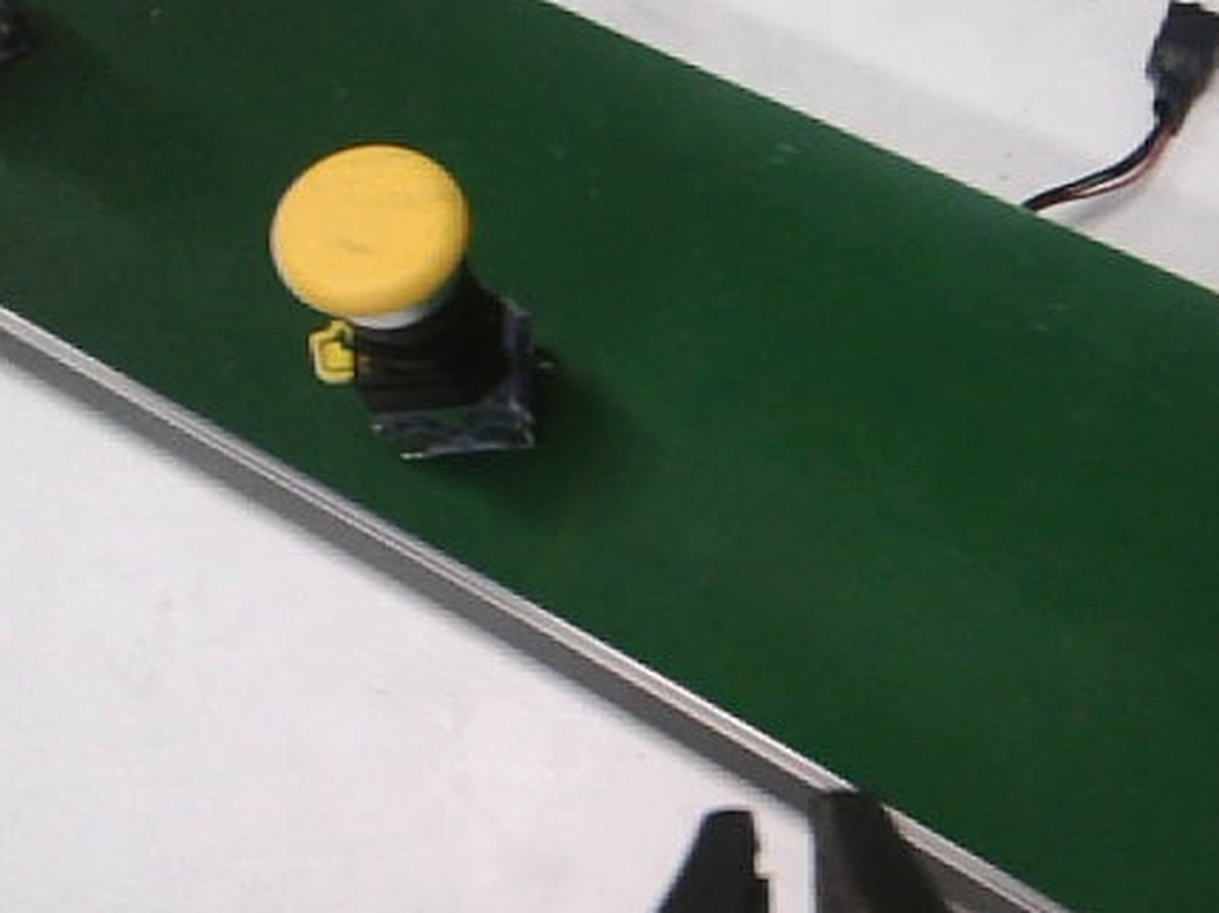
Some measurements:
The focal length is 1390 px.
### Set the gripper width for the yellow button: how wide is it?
1.5in

